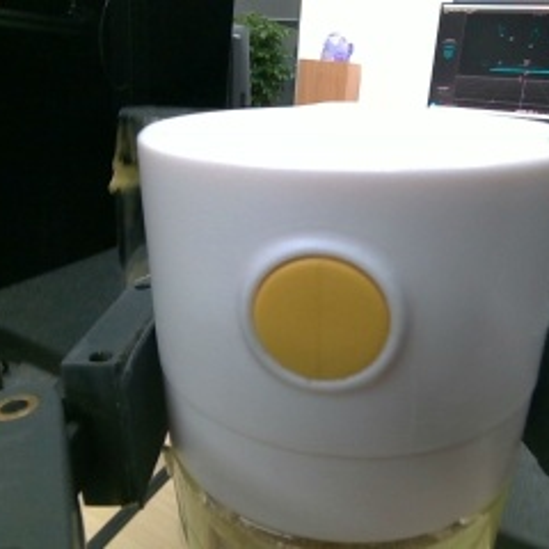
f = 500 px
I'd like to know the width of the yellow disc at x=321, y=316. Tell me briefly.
Approximately 1.6cm.

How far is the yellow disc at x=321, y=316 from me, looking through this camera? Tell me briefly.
Somewhere near 5.6cm.

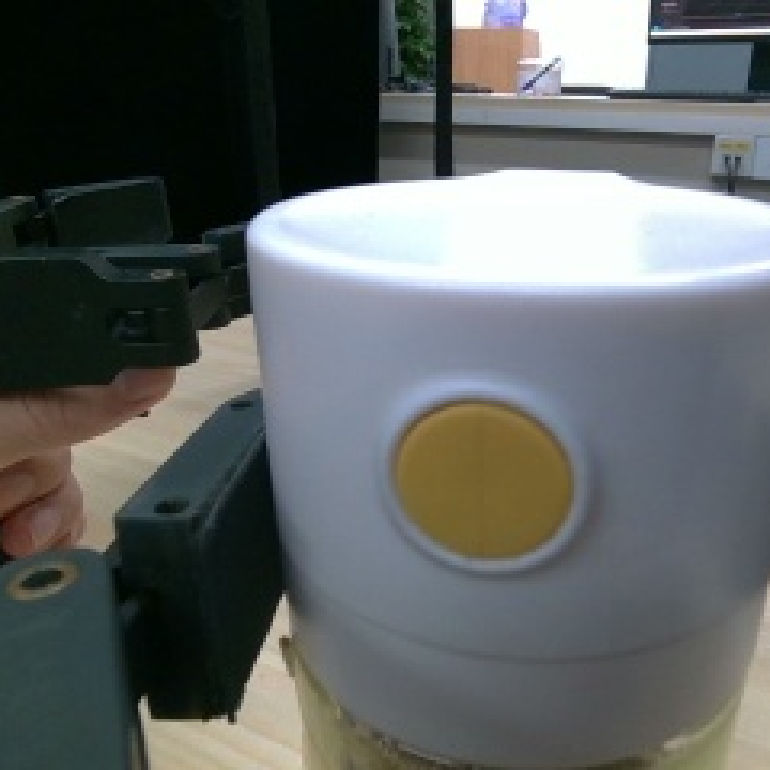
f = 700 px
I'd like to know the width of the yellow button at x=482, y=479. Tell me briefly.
Approximately 1.5cm.

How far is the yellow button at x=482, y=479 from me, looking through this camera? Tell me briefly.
Somewhere near 5.9cm.

